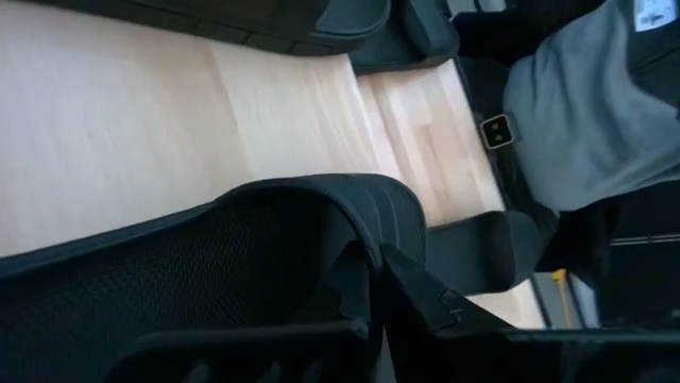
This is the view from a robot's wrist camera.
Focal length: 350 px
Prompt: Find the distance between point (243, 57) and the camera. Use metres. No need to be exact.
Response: 0.18 metres from the camera.

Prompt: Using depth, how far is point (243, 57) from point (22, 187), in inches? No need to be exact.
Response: Straight line: 4 inches.

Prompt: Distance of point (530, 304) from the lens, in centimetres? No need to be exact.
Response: Point (530, 304) sits about 51 centimetres away.

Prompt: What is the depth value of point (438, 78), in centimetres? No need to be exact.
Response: Roughly 51 centimetres.

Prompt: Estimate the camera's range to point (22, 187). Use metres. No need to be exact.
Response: About 0.13 metres.

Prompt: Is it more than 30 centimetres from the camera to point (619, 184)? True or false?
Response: True.

